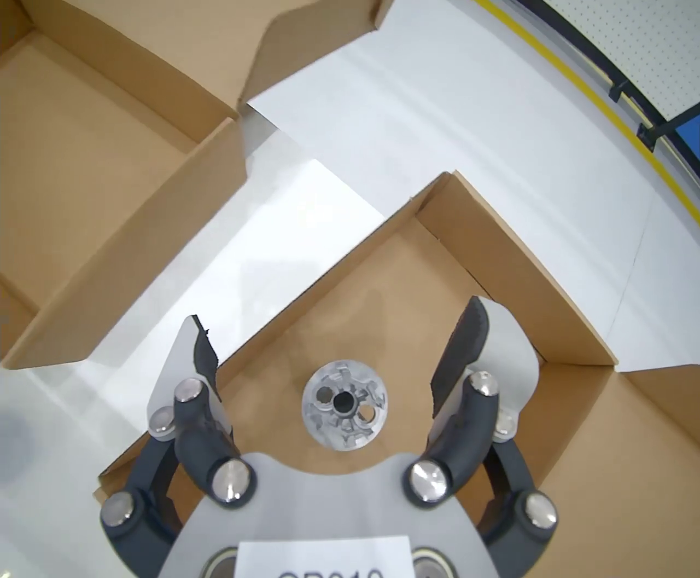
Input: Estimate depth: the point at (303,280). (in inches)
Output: Roughly 9.4 in from the viewpoint.
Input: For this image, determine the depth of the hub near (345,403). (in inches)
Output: About 6.8 in.
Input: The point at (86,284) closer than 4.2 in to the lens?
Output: no
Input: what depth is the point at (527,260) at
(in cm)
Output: I'd estimate 20.5 cm.
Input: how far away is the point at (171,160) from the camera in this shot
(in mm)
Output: It's 236 mm away.
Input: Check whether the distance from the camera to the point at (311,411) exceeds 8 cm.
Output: yes
